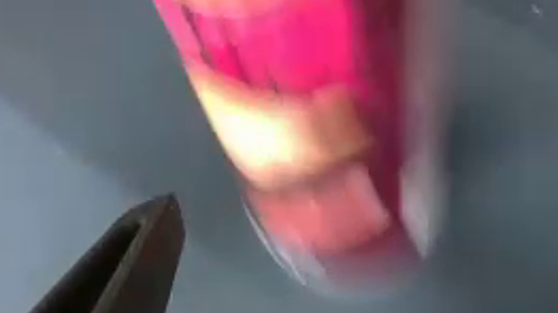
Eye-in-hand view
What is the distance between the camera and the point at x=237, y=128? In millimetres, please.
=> around 150 mm
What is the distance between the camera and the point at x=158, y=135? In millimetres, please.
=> around 276 mm
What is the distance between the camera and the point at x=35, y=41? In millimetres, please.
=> around 309 mm
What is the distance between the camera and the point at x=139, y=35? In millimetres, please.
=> around 304 mm
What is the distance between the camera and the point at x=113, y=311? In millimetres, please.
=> around 95 mm
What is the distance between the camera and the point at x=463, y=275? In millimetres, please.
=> around 229 mm
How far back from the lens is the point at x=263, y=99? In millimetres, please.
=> around 134 mm
